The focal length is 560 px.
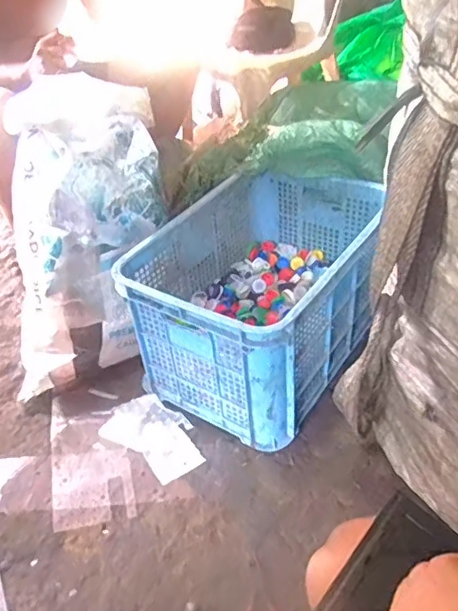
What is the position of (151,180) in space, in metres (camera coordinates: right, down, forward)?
(-0.171, -0.274, 1.231)

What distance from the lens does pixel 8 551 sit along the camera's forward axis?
0.907m

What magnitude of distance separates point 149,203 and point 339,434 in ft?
2.003

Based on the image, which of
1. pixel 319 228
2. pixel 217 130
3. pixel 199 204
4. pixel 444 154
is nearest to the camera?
pixel 444 154

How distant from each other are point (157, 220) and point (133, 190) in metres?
0.081

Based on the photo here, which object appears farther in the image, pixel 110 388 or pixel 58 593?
pixel 110 388

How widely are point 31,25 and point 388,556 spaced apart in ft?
4.691

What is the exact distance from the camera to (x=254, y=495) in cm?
97.6

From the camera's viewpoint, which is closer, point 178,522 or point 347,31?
point 178,522

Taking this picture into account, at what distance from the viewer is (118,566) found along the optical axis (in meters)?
0.895

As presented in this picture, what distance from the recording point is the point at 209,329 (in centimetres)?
91.1

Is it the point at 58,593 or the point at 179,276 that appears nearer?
the point at 58,593

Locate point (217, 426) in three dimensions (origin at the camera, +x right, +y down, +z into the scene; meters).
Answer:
(-0.022, 0.234, 1.086)

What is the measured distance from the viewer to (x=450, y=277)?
673 mm

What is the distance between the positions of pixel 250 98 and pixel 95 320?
2.404ft

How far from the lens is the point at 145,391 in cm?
116.5

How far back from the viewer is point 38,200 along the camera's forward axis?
111.8 cm

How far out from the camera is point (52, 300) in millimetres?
1118

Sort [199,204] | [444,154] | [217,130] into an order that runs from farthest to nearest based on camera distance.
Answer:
[217,130]
[199,204]
[444,154]

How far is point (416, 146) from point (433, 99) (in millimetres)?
54

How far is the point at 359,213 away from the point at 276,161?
0.212 metres

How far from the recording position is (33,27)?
4.509 ft

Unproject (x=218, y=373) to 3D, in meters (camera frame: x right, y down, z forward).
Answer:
(-0.019, 0.120, 0.991)
